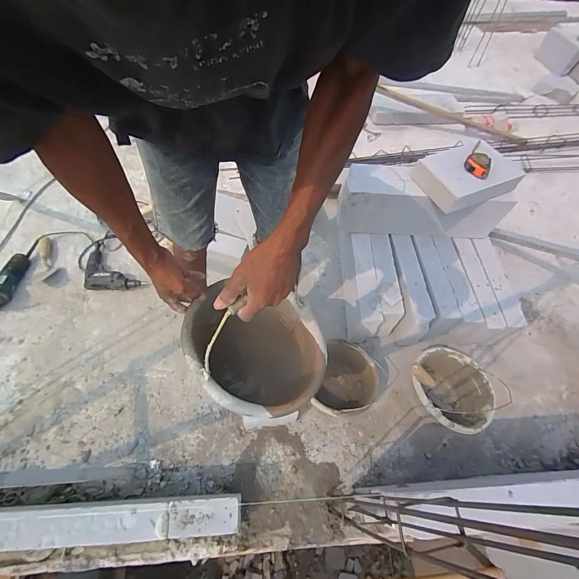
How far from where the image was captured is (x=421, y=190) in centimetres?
109.1

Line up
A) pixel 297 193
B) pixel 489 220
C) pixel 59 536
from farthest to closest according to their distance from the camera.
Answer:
pixel 489 220 → pixel 59 536 → pixel 297 193

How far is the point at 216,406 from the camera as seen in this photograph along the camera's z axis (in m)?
1.079

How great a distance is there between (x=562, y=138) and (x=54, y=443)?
3.138m

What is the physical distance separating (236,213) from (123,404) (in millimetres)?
856

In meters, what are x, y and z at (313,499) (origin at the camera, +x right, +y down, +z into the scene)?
(0.074, 0.654, 0.967)

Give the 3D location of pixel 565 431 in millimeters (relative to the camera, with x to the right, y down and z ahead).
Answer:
(1029, 530, 1158)

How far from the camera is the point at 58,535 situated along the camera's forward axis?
2.381 ft

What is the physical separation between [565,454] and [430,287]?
0.750 metres

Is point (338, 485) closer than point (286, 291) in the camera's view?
No

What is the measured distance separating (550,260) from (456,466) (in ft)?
3.882

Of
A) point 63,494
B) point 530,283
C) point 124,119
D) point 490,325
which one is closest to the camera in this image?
point 124,119

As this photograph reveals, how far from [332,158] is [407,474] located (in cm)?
101.5

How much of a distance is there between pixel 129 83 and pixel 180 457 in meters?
1.040

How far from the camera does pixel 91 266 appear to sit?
4.364 feet

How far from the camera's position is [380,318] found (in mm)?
1058

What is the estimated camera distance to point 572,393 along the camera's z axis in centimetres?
125.3

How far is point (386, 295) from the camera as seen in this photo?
42.63 inches

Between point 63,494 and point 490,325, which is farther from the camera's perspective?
point 490,325

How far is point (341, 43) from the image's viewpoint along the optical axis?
25.9cm

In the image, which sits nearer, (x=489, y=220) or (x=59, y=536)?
(x=59, y=536)

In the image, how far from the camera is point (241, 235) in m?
1.363

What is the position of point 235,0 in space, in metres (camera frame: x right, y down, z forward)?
(-0.036, -0.193, 0.208)
